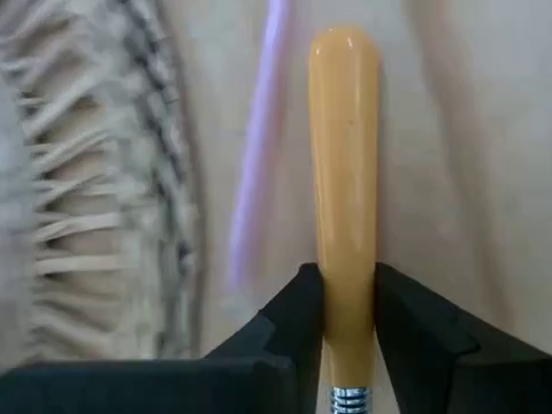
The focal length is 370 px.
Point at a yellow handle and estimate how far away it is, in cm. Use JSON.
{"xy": [342, 150], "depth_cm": 8.3}
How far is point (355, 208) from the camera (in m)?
0.084
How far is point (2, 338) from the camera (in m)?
0.122
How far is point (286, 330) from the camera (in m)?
0.067
